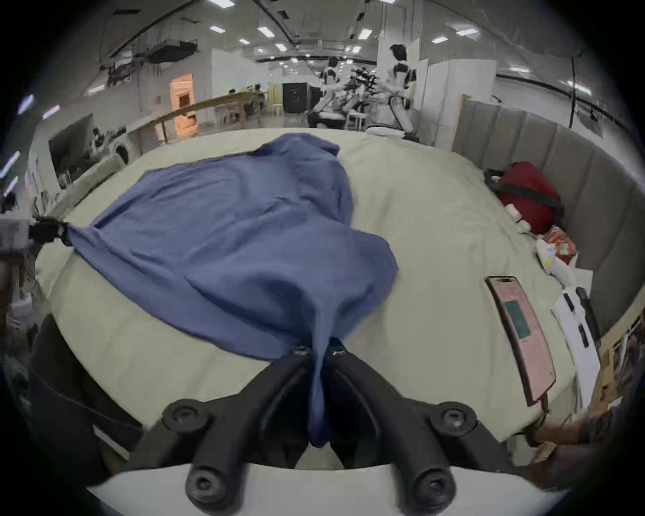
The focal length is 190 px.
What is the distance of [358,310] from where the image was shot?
0.410 feet

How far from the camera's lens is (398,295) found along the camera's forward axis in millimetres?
161

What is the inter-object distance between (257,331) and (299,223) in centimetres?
13.1

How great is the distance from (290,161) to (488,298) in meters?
0.387

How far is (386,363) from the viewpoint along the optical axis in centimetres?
12.3

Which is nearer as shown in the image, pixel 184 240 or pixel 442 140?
pixel 184 240

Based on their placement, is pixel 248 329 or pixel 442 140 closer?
pixel 248 329

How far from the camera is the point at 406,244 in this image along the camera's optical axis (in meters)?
0.217

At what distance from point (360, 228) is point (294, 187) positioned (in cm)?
12.6

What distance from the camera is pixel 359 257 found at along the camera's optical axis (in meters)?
0.149

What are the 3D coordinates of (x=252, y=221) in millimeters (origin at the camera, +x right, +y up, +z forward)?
(-82, 43, 212)

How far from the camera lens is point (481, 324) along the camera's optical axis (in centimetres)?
14.0

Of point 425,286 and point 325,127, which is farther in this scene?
point 325,127

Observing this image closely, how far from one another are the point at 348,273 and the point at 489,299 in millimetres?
177

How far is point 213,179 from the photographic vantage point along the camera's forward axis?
1.047 feet

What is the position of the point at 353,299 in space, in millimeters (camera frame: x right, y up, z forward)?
(21, -27, 123)

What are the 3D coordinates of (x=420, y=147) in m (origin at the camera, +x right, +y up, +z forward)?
(0.438, 0.497, 0.692)

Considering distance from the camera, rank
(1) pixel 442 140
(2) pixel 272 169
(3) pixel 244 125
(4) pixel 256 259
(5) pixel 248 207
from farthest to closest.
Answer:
(1) pixel 442 140
(3) pixel 244 125
(2) pixel 272 169
(5) pixel 248 207
(4) pixel 256 259

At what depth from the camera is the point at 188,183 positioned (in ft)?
1.042

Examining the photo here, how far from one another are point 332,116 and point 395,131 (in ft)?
5.318

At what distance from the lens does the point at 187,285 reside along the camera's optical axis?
0.157 m

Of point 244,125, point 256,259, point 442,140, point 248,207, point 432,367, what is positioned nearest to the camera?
point 432,367

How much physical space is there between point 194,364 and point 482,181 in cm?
84.5
